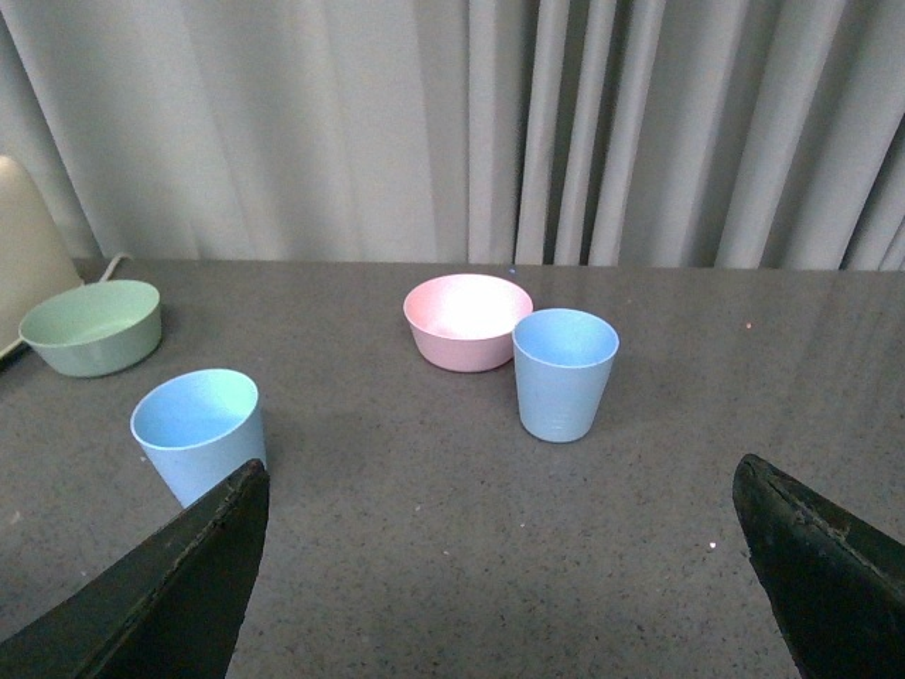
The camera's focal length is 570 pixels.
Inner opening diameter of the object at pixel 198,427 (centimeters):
7
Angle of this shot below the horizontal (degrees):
33
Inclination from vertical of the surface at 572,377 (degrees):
7
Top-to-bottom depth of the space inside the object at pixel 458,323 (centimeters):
4
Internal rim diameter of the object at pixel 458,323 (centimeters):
11
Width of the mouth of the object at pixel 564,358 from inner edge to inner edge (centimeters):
7
